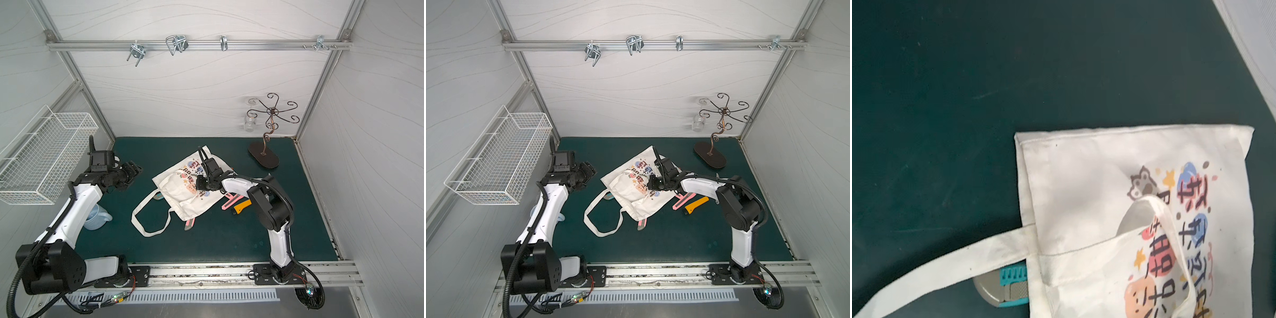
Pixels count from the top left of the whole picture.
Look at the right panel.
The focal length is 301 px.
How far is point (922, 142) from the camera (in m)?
0.220
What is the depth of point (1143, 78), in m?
0.341
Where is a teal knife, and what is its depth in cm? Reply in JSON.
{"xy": [1011, 287], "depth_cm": 26.0}
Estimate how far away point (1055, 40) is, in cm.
27.7
